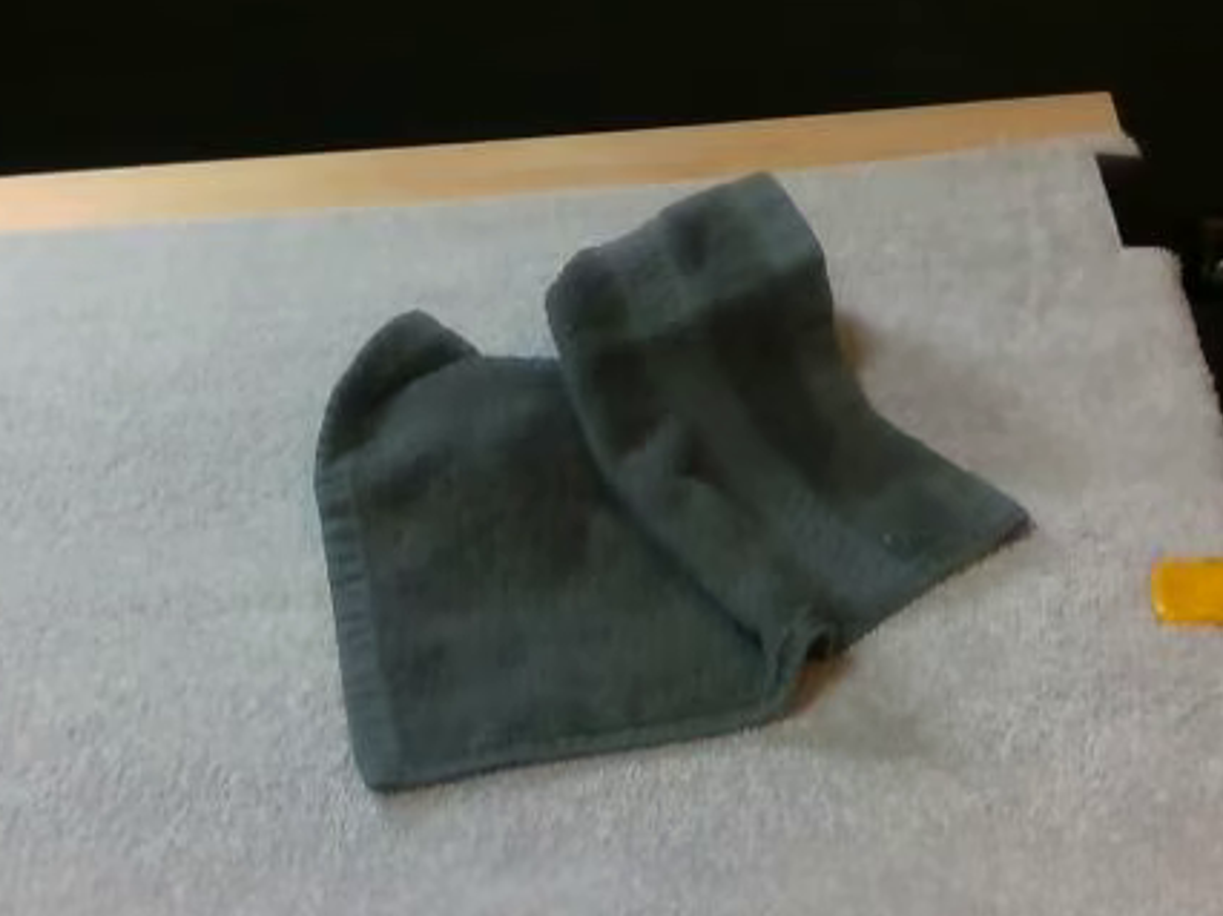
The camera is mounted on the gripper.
> What's the actual width across the towel near 604,549? (Unit: centimeters) Digits only.
19.9
